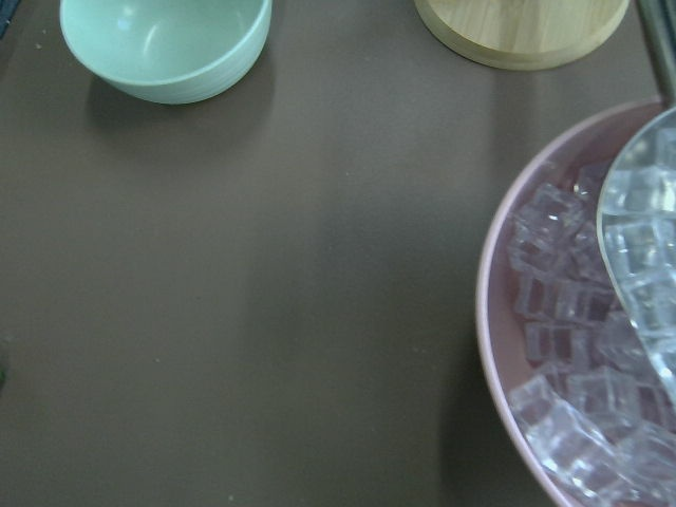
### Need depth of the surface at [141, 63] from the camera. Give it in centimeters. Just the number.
34.9

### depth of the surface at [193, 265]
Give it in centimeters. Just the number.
31.4

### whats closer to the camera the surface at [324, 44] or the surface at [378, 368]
surface at [378, 368]

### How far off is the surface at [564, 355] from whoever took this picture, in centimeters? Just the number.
24.5

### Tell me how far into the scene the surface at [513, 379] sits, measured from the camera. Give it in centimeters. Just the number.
24.8

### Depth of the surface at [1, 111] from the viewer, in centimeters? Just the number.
35.9

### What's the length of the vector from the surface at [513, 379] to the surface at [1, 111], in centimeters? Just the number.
39.4

